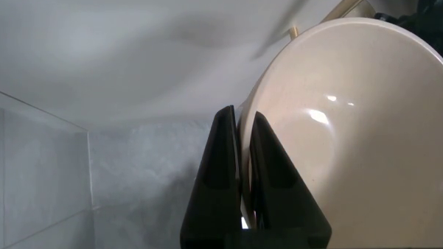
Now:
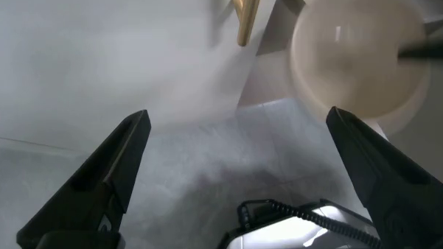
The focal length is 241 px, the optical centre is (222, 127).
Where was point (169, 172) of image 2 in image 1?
[160, 159]
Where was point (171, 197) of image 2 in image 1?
[159, 183]
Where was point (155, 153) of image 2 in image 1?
[148, 140]
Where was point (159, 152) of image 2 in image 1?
[153, 139]
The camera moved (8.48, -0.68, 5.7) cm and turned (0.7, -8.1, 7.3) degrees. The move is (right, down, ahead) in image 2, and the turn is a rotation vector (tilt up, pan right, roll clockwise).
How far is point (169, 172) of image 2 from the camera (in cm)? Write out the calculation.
In image 1: (160, 159)
Lens distortion: small
Corrected for the turn = (160, 159) rotated by (-0.7, 8.1, -7.3) degrees = (200, 166)
Parallax in x = 200 - 169 = 31 px
Pixels from centre = 200 - 222 = -22 px
Depth = (focal length * move right - pixels from centre * move ahead) / parallax = (241 * 8.48 - (-22) * 5.7) / 31 = (2043.68 - (-125.4)) / 31 = 2169.08 / 31 = 70.0 cm
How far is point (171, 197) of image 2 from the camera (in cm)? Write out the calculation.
In image 1: (159, 183)
Lens distortion: small
Corrected for the turn = (159, 183) rotated by (-0.7, 8.1, -7.3) degrees = (202, 190)
Parallax in x = 202 - 171 = 31 px
Pixels from centre = 202 - 222 = -20 px
Depth = (focal length * move right - pixels from centre * move ahead) / parallax = (241 * 8.48 - (-20) * 5.7) / 31 = (2043.68 - (-114)) / 31 = 2157.68 / 31 = 69.6 cm
